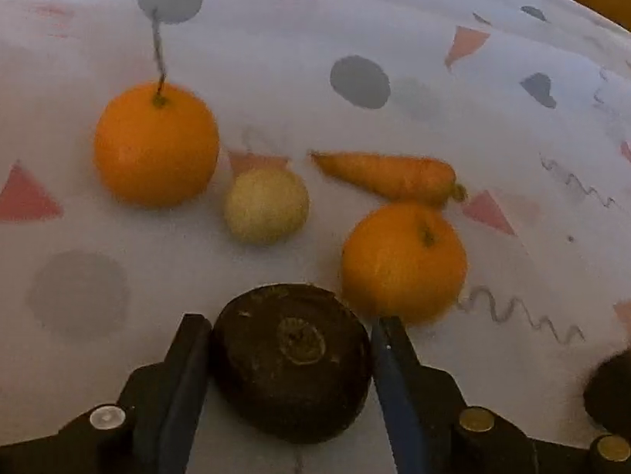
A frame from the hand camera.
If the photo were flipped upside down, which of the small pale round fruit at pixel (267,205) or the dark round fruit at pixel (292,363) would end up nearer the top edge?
the dark round fruit
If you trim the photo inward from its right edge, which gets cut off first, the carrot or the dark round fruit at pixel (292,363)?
the carrot
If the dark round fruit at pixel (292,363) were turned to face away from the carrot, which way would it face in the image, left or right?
left
